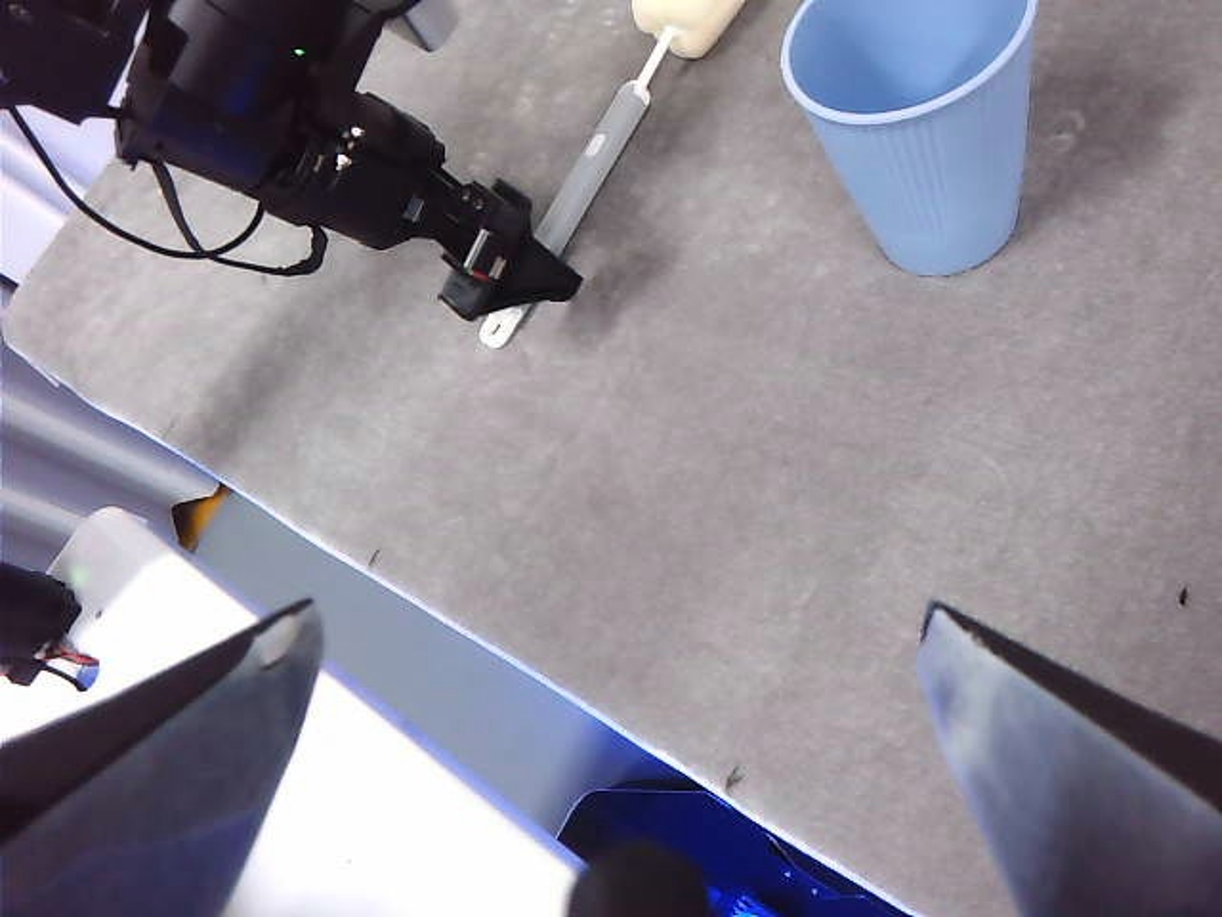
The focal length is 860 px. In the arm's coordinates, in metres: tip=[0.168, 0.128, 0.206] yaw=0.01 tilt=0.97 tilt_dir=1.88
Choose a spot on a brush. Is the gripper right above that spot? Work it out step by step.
Brush: at (594, 170)
Where the gripper would land: (857, 812)
Offset right in the picture ≈ -0.095 m
Offset up in the picture ≈ 0.328 m
Picture right, in the arm's axes = (cos(yaw), sin(yaw)) = (cos(0.01), sin(0.01)) = (1.000, 0.010)
Picture up, in the arm's axes = (-sin(yaw), cos(yaw)) = (-0.010, 1.000)
Move = offset right × picture right + offset up × picture up = -0.095 × (1.000, 0.010) + 0.328 × (-0.010, 1.000) = (-0.098, 0.327) m
Target = tip + move = (0.168, 0.128) + (-0.098, 0.327) = (0.070, 0.455) m
Distance to move = √((-0.098)² + 0.327²) = 0.341 m
Lined up (within 0.02 m)? 0.341 ≥ 0.02, so no
